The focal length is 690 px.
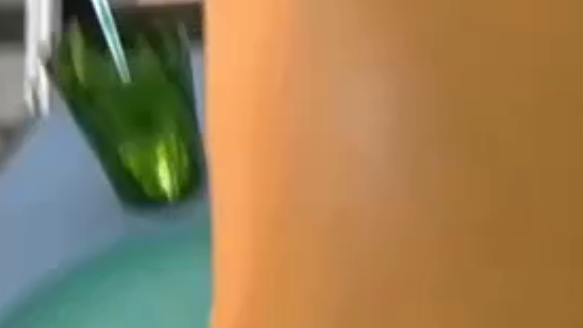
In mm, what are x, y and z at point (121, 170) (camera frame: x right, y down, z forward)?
(-105, 5, 455)

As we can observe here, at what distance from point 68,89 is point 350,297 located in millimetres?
394

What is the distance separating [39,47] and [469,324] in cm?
63.7

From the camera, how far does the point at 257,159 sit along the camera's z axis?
6.3 centimetres

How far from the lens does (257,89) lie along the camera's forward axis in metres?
0.062

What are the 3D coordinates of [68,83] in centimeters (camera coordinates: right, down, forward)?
(-12.5, -4.5, 42.1)

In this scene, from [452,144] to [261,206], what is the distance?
0.018 metres

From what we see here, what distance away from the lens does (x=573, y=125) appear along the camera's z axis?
5.1cm

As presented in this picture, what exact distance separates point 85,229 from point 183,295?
111mm

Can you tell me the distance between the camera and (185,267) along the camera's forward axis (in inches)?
16.05

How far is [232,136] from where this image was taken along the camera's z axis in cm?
6.5

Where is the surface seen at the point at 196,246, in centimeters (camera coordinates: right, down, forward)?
(-5.4, 4.9, 41.1)

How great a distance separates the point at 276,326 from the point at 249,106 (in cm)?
2.0

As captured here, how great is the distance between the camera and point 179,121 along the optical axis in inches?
17.50

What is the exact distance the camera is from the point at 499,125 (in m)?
0.053

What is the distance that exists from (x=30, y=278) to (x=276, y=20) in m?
0.425

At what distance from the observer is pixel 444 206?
2.16 inches

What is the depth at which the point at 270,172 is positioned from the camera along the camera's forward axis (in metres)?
0.062
